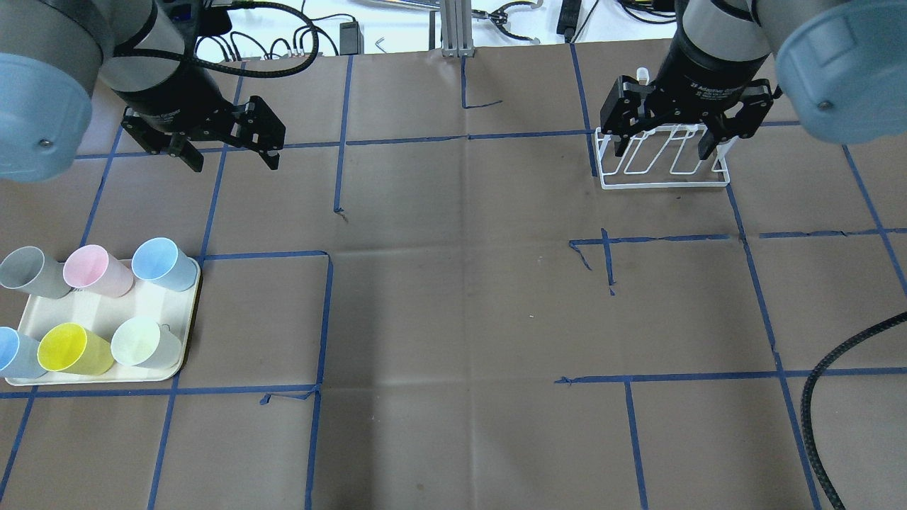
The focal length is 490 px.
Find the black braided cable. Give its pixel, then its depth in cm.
(893, 321), 33.5 cm
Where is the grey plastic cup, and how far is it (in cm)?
(25, 269), 85.9 cm
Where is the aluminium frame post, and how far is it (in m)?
(456, 40), 1.029 m
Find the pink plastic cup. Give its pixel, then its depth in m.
(88, 267), 0.860 m
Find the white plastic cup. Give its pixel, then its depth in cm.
(137, 341), 80.0 cm
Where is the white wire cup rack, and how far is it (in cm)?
(663, 157), 93.7 cm
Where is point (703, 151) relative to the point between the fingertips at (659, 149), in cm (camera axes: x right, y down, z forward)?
4.3, 0.6, -1.5
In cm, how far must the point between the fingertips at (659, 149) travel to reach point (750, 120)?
9.6
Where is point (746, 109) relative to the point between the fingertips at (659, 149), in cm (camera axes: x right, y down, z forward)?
4.7, -2.0, -8.7
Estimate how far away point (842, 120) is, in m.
0.260
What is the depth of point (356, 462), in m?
0.746
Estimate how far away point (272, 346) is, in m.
0.830
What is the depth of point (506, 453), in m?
0.736
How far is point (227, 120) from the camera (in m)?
0.490
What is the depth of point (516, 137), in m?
0.981
